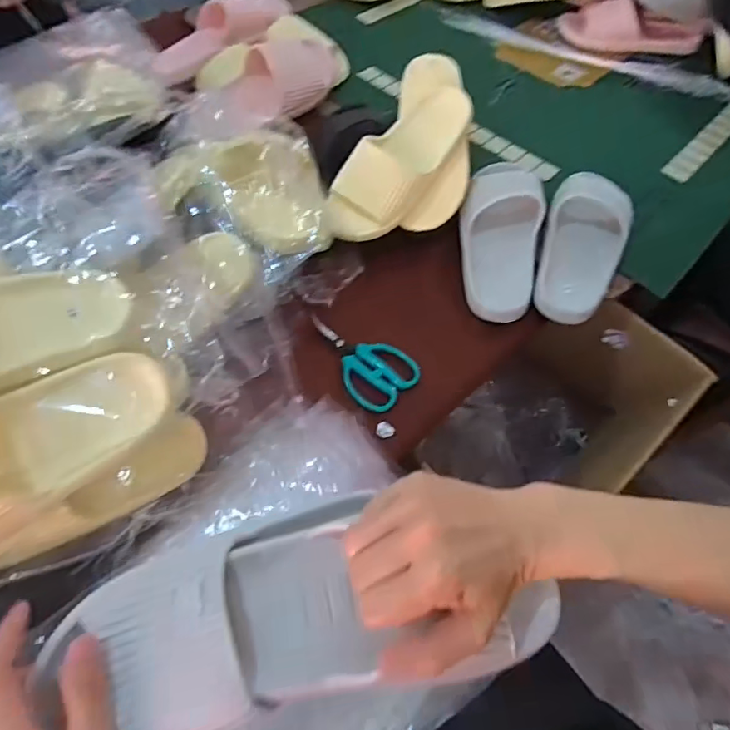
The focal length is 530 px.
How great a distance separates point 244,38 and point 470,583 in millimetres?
990

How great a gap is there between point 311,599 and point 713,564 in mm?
235

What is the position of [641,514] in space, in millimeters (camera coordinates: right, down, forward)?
(161, 87, 309)

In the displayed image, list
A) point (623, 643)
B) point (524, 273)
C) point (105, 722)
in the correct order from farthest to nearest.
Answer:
point (623, 643)
point (524, 273)
point (105, 722)

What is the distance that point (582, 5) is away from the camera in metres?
1.120

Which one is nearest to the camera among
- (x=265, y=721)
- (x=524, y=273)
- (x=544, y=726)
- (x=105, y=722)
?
(x=105, y=722)

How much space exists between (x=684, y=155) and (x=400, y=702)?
0.911 metres

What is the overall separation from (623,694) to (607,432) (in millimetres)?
478

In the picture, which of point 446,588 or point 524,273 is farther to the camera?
point 524,273

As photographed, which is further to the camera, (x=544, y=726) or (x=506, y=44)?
(x=506, y=44)

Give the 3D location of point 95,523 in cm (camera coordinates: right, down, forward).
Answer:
(-23.5, 13.8, 46.2)

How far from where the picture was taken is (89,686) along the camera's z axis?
296mm

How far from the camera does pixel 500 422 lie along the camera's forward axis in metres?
1.043

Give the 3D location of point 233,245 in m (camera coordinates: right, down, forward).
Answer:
(-0.149, -0.135, 0.601)

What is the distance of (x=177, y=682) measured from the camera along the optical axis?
0.324m

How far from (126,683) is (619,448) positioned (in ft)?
2.225

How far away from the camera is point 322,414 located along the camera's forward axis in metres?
0.590

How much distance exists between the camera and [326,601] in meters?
0.339

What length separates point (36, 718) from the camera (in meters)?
0.298

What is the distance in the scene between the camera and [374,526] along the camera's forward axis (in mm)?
300

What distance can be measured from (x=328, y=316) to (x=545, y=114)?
2.255 ft

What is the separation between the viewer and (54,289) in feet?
1.548

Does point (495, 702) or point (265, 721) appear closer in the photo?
point (265, 721)
